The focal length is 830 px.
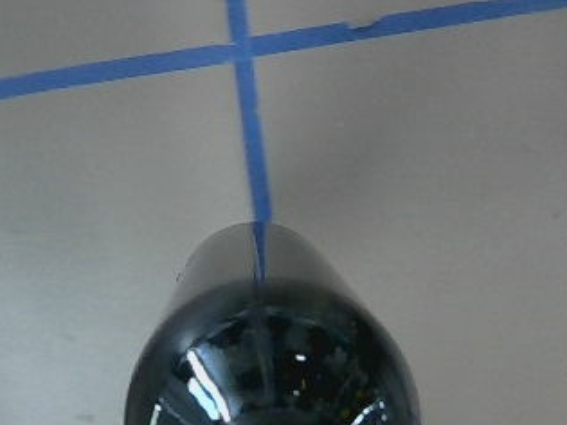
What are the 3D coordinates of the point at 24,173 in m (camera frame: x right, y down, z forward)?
(-0.134, -0.020, 0.425)

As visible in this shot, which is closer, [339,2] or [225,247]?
[225,247]

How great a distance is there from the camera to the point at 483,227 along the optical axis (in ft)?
1.469

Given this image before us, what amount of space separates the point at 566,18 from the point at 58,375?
0.323 metres

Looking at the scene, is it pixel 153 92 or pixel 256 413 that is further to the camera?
pixel 153 92

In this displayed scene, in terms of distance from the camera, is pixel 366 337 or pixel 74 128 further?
pixel 74 128

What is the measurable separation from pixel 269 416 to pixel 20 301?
0.293 metres

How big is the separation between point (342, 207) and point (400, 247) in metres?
0.038

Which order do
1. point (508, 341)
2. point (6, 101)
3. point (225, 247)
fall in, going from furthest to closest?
point (508, 341) > point (6, 101) > point (225, 247)

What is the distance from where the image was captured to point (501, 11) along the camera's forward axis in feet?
1.420

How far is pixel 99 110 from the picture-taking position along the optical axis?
424 mm

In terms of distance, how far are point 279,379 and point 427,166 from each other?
27.7 cm

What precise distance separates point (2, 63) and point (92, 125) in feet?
0.178

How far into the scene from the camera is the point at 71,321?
1.435 ft

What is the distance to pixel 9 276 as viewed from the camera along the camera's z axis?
432 mm

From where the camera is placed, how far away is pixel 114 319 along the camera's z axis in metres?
0.439

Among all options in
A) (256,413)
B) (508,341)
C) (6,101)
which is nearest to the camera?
(256,413)

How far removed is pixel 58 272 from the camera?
17.06 inches

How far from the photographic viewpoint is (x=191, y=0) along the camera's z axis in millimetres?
420

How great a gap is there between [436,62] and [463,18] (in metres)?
0.025

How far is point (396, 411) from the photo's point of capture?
0.636 ft

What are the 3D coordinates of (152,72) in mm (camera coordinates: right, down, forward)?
(-67, -71, 423)

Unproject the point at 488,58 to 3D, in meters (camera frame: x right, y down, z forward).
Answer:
(0.104, -0.078, 0.436)
